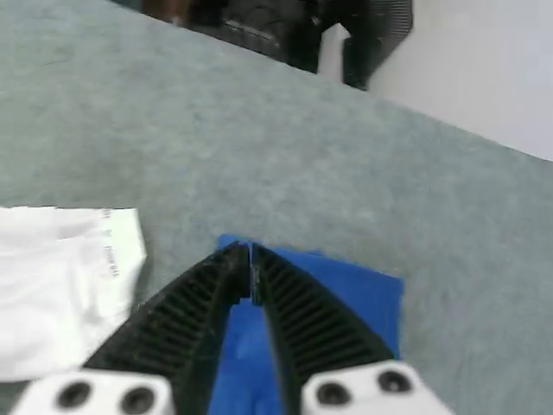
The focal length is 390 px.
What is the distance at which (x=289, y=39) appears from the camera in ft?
3.94

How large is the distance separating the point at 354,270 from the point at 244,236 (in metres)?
0.10

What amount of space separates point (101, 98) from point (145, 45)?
0.243 ft

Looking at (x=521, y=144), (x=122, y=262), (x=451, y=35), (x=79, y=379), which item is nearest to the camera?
(x=79, y=379)

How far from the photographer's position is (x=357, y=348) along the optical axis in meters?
0.09

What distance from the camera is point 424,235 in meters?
0.41

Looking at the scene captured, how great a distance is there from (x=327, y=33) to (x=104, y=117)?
909 millimetres

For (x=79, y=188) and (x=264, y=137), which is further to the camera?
(x=264, y=137)

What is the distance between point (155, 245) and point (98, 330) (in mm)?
76

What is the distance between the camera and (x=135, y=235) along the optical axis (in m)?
0.32

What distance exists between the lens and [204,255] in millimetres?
334

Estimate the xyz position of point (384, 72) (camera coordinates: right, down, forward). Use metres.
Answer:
(0.291, -0.343, 1.024)

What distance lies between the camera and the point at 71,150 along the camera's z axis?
1.087 ft

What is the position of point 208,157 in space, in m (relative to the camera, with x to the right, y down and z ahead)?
(-0.059, -0.043, 0.365)

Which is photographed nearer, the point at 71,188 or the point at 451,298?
the point at 71,188

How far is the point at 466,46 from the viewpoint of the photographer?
0.75 m

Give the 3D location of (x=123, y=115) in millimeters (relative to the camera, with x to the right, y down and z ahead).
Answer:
(-134, -80, 355)

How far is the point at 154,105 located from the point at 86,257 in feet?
0.49

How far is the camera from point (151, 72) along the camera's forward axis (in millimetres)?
377

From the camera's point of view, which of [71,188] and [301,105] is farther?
[301,105]

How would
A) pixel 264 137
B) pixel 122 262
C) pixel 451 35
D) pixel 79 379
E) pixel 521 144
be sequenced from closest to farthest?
pixel 79 379
pixel 122 262
pixel 264 137
pixel 521 144
pixel 451 35

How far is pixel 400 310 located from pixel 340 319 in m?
0.27

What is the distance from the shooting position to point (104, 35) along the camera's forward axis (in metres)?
0.38
